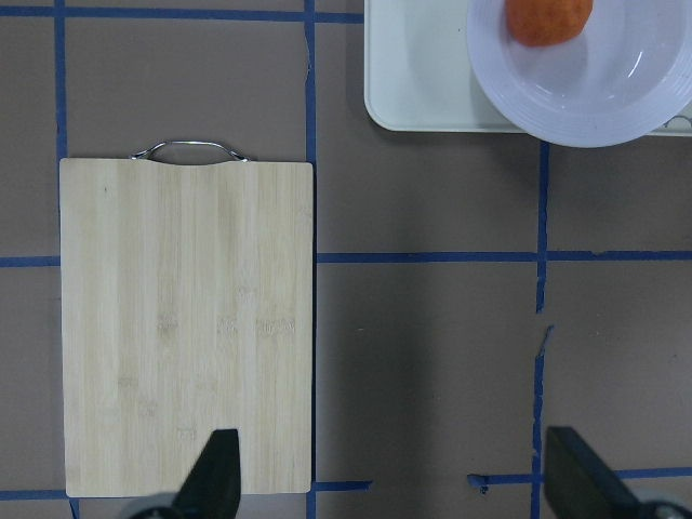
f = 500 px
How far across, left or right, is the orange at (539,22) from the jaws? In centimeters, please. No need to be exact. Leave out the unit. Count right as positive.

+16

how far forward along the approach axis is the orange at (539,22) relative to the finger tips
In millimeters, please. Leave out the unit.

327

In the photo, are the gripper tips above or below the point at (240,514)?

above

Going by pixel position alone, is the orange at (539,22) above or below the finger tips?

above

